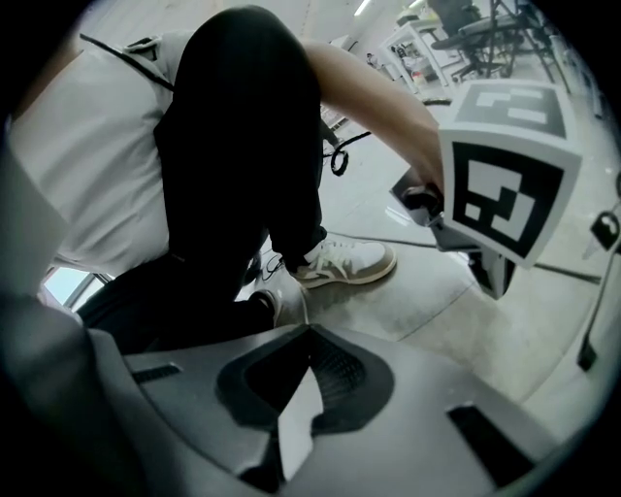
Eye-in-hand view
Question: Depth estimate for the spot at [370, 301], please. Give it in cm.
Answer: 26.8 cm

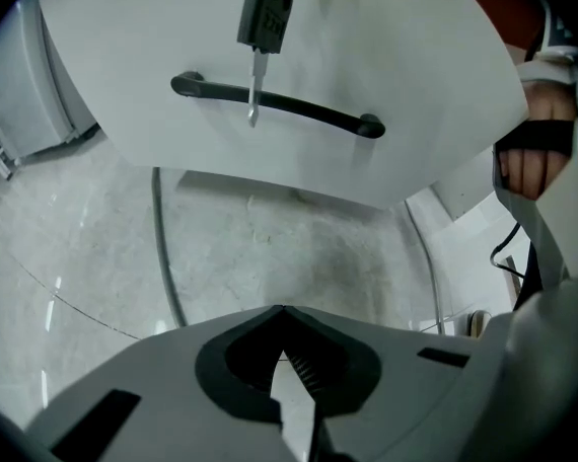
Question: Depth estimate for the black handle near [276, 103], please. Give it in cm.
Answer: 6.6 cm

